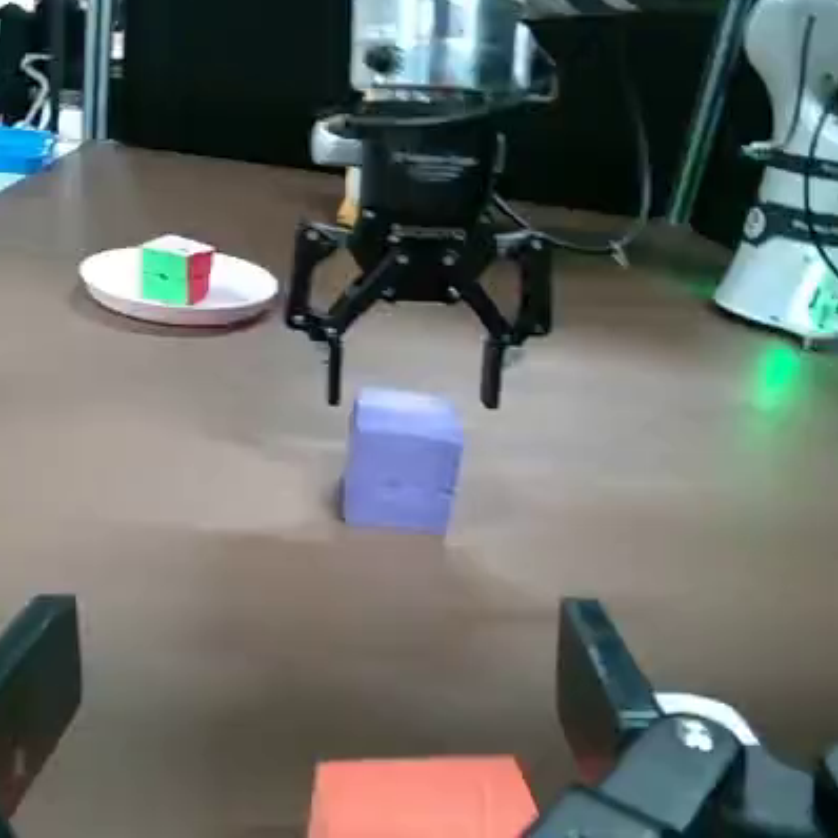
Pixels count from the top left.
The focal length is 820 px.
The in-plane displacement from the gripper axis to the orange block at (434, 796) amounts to 0.027 m right and 0.088 m down.
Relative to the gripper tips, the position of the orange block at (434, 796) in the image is lower.
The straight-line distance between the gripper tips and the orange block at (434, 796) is 0.114 m.
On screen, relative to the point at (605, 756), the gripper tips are higher.
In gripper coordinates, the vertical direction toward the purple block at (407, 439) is down.
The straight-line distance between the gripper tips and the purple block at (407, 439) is 0.290 m.
